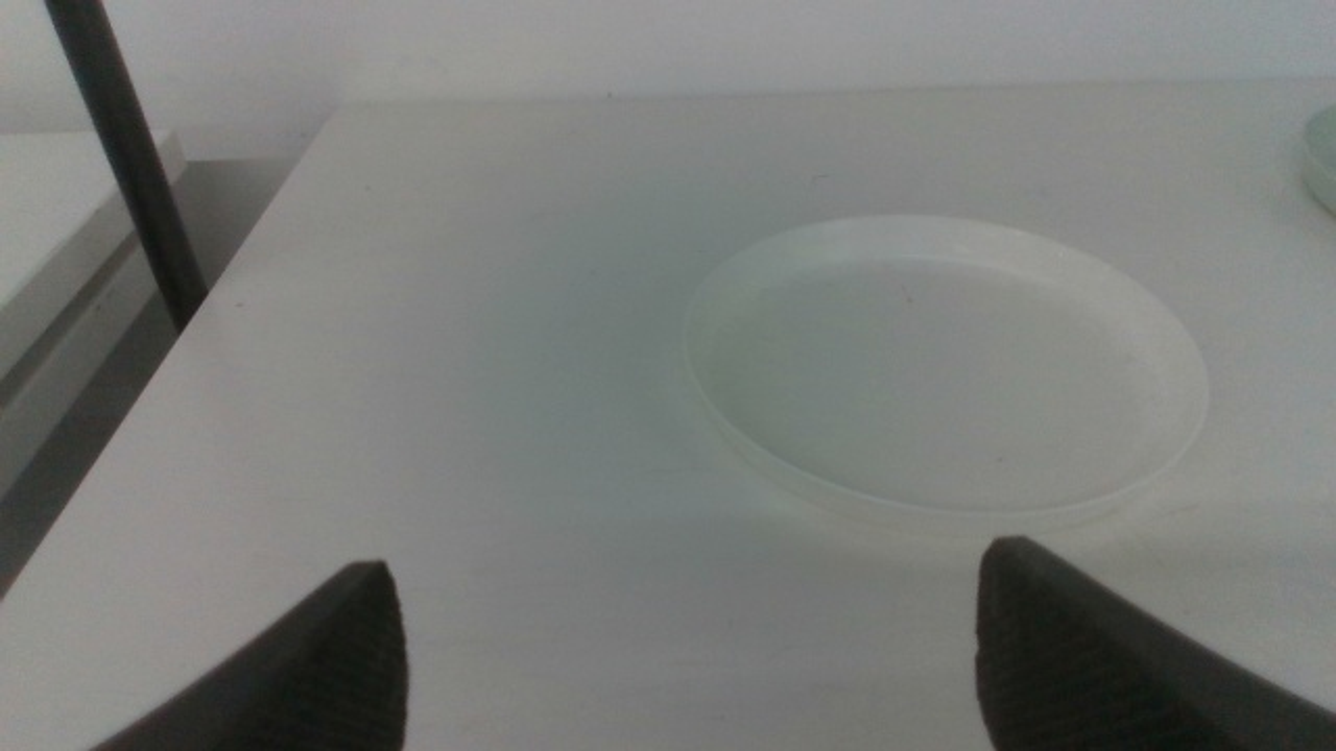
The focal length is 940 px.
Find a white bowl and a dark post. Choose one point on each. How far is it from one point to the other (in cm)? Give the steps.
White bowl: at (950, 378), depth ~ 36.5 cm
Dark post: at (128, 147), depth ~ 38.2 cm
Difference across the image ~ 33.9 cm
Depth difference = 38.2 - 36.5 = 1.7 cm
Straight-line distance = sqrt(difference across the image**2 + depth difference**2) = sqrt(33.9**2 + 1.7**2) = 33.9 cm
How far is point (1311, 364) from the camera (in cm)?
36.7
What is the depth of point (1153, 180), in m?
0.496
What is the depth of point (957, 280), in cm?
42.0
